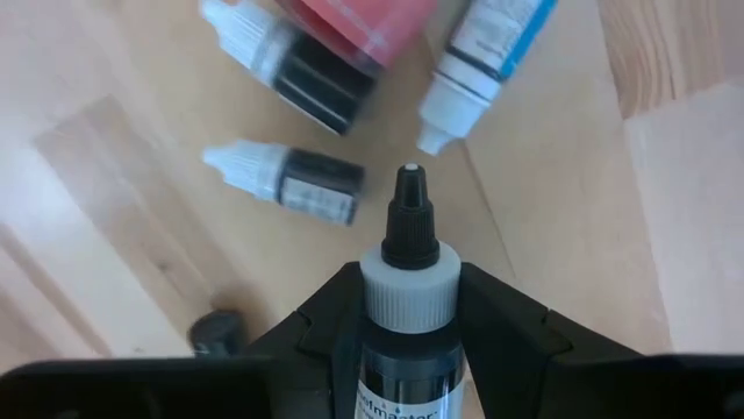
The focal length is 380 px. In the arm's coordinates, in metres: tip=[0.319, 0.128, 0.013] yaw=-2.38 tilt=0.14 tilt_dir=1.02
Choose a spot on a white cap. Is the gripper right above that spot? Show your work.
White cap: pixel (403, 291)
Where the gripper would land: (409, 276)
Offset right in the picture ≈ -0.001 m
Offset up in the picture ≈ 0.006 m (measured in the arm's xy plane; from this camera angle, the point appears below the landing spot)
Picture right, in the arm's axes = (cos(yaw), sin(yaw)) = (cos(-2.38), sin(-2.38)) = (-0.724, -0.690)
Picture up, in the arm's axes = (-sin(yaw), cos(yaw)) = (0.690, -0.724)
Move = offset right × picture right + offset up × picture up = -0.001 × (-0.724, -0.690) + 0.006 × (0.690, -0.724) = (0.005, -0.004) m
Goal = tip + move = (0.319, 0.128) + (0.005, -0.004) = (0.324, 0.124) m
Distance to move = √(0.005² + (-0.004)²) = 0.006 m
Lined up (within 0.02 m)? 0.006 < 0.02, so yes
